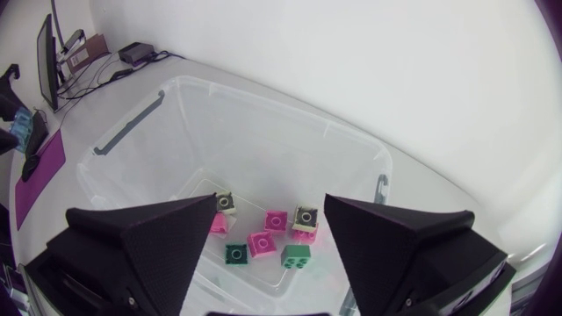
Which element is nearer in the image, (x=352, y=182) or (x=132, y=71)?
(x=352, y=182)

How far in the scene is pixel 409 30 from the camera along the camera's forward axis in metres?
0.253

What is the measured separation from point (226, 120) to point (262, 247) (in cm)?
17.0

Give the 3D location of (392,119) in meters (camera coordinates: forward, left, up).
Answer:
(0.394, -0.271, 0.064)

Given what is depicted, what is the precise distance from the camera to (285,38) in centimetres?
42.3

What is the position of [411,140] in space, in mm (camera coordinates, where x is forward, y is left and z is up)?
(389, -325, 19)

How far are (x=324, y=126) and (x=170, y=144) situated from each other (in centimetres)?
21.9

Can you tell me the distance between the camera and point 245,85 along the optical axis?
54.6 centimetres

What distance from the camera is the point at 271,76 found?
525 mm

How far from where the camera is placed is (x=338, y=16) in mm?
321

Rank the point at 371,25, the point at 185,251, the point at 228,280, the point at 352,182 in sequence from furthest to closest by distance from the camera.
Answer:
the point at 371,25 > the point at 228,280 > the point at 352,182 > the point at 185,251

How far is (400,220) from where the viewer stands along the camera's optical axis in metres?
0.050

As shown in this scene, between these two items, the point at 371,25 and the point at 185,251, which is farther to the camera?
the point at 371,25

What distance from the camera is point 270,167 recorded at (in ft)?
0.872

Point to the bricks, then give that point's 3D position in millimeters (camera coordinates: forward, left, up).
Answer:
[275,222], at (275, -3, -108)

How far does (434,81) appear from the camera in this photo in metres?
0.280

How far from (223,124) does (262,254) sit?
0.582 ft

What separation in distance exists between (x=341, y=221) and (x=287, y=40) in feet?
1.456
